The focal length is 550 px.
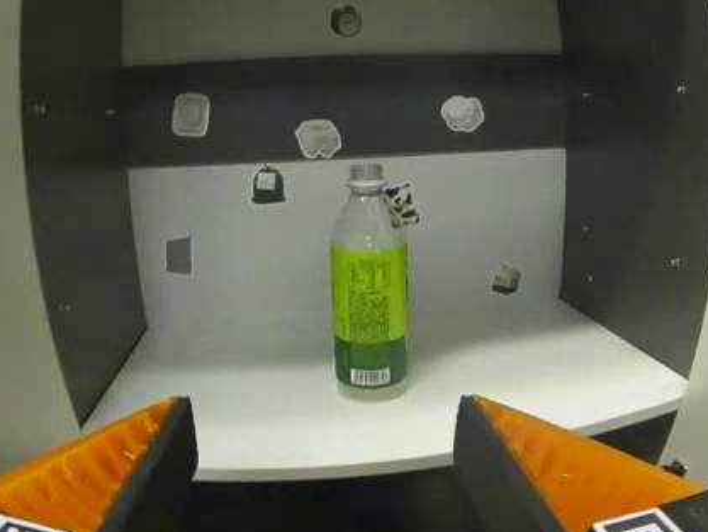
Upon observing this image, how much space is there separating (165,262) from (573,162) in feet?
1.514

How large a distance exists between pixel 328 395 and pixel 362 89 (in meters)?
0.339

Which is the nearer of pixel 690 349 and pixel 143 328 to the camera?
pixel 690 349

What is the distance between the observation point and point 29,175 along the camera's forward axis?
0.290 metres

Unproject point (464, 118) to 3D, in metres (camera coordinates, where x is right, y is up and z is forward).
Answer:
(0.120, 0.175, 0.549)

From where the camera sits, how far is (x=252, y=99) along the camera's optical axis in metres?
0.514

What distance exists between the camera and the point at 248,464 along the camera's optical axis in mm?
352

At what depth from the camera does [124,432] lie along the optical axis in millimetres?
134

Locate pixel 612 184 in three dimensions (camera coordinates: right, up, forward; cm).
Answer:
(25.6, 8.1, 48.8)

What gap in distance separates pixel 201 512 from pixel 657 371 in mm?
468

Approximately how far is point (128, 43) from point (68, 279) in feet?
0.973

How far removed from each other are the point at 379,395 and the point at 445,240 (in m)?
0.227

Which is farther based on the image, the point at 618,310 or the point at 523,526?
the point at 618,310

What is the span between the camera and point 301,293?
0.582 metres

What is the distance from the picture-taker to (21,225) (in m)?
0.265

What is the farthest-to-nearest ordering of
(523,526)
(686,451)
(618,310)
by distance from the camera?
(618,310), (686,451), (523,526)

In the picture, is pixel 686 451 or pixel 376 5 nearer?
pixel 686 451

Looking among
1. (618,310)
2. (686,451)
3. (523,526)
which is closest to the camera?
(523,526)

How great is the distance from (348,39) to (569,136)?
0.275 metres

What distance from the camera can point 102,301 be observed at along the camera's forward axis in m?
0.439

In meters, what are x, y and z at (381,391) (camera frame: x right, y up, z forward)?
(0.023, -0.118, 0.438)

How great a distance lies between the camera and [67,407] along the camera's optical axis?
0.308m

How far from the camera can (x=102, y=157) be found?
43.7 cm
